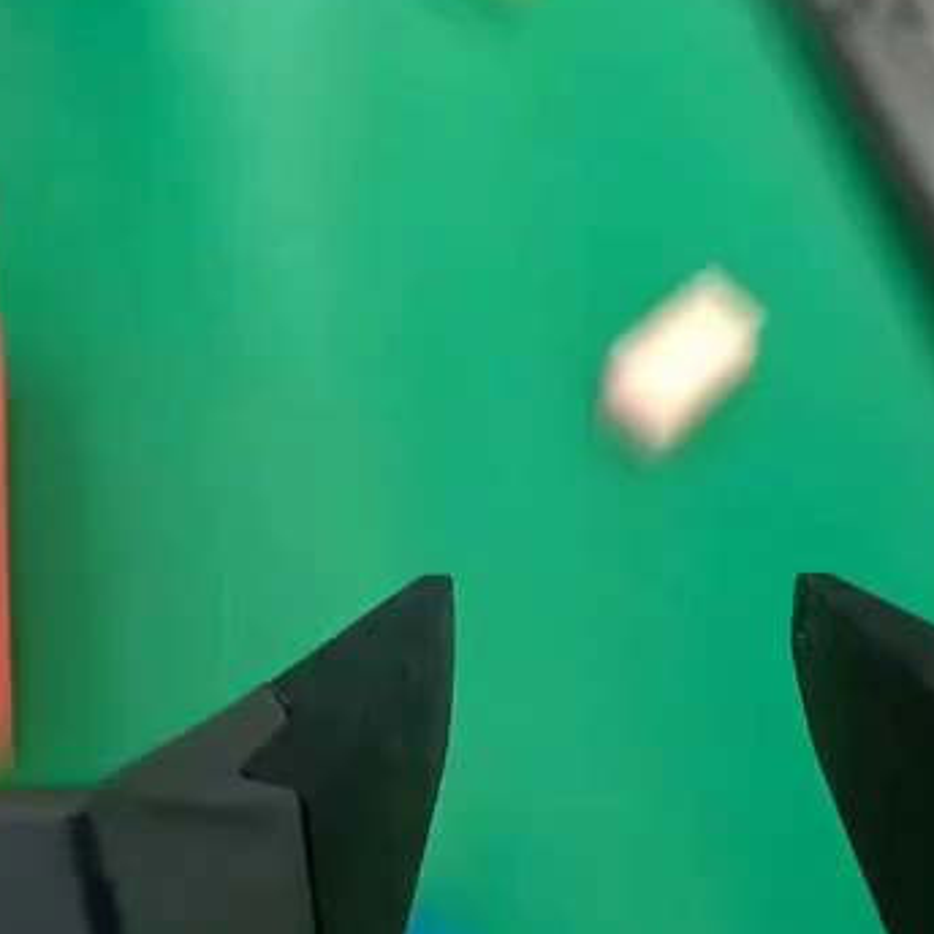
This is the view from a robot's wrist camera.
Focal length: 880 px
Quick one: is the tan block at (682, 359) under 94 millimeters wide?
yes
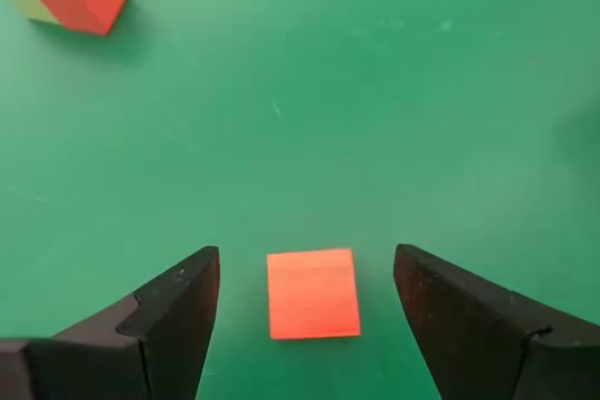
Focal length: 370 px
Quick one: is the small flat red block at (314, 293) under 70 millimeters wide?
yes
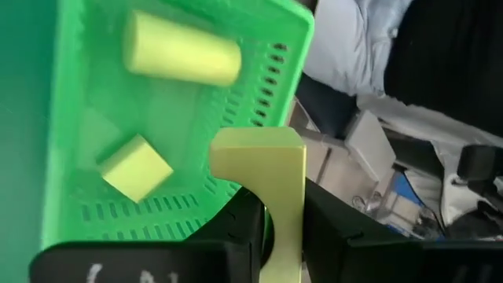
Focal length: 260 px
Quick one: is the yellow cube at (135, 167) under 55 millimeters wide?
yes
